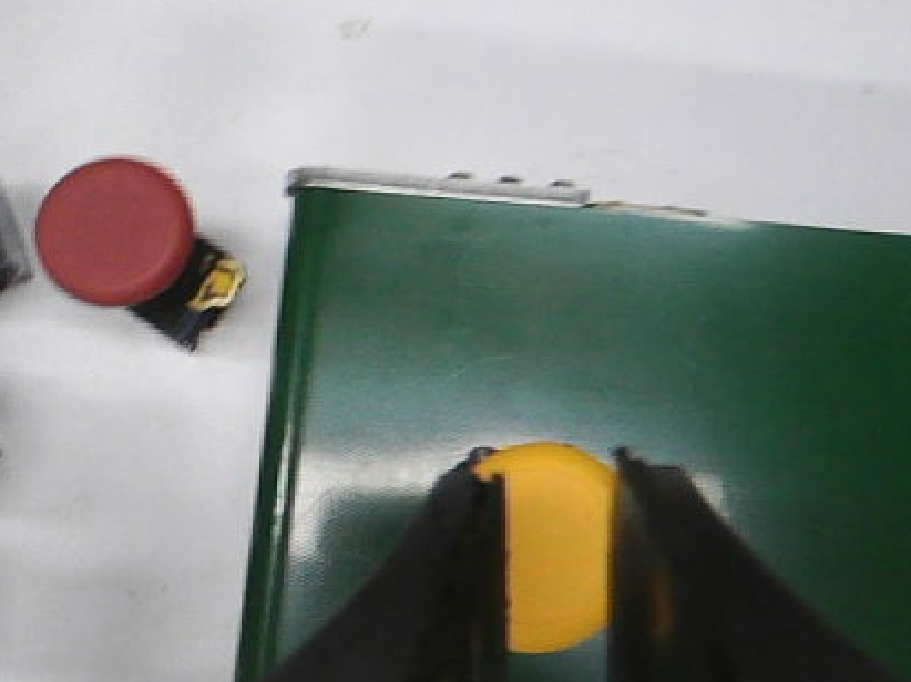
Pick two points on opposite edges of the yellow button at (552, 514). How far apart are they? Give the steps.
Real size: about 2.4 cm
Endpoints: (538, 444), (578, 642)
Size in the image = sqrt((578 - 538)^2 + (642 - 444)^2) = 202 px
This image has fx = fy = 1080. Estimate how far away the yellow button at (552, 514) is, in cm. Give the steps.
Depth = focal length * real size / size in the image = 1080 * 2.4 / 202 = 12.8 cm
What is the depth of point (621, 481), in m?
0.119
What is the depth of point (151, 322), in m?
0.309
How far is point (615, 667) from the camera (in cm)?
12.3
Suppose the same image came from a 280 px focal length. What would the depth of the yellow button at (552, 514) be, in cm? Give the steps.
Depth = focal length * real size / size in the image = 280 * 2.4 / 202 = 3.3 cm
